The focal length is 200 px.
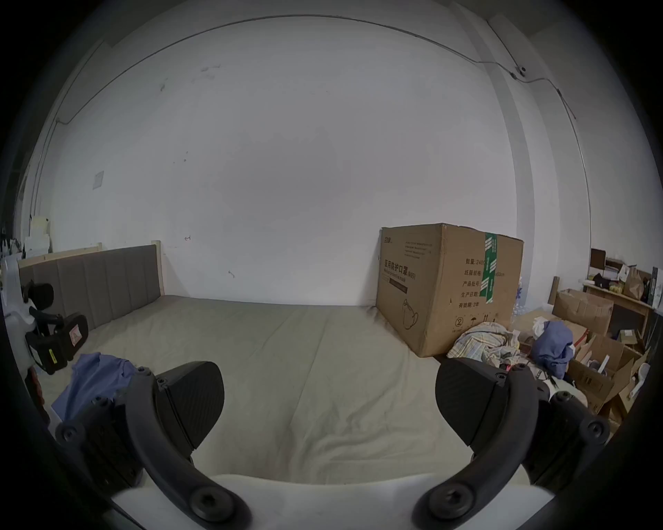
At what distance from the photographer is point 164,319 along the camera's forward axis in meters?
0.724

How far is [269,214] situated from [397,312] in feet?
2.931

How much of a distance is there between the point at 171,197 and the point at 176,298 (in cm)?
69.3

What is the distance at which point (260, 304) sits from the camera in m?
1.118

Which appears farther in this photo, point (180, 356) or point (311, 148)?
point (311, 148)

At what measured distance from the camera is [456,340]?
2.036 feet

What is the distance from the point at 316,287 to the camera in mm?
1194

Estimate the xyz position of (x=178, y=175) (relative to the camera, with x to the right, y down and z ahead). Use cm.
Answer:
(-105.3, -62.0, 99.0)

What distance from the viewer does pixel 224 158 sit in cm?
101.4

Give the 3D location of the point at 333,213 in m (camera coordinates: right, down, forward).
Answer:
(0.009, -0.308, 1.138)

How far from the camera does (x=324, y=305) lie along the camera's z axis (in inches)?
46.58

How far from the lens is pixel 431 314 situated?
2.044 ft

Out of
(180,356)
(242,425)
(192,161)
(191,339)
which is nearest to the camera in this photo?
(242,425)

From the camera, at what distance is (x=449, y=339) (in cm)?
64.0

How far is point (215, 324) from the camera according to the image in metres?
0.791

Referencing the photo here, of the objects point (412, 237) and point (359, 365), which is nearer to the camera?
point (359, 365)

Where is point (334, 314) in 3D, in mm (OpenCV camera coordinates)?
(18, 266, 1055)

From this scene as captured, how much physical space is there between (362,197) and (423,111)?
34.51 inches

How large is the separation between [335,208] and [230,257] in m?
0.709

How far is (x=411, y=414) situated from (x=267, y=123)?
156.1 centimetres

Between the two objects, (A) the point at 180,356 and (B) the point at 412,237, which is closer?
(A) the point at 180,356

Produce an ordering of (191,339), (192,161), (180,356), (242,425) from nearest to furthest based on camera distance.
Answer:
1. (242,425)
2. (180,356)
3. (191,339)
4. (192,161)

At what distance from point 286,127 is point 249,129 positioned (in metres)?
0.245
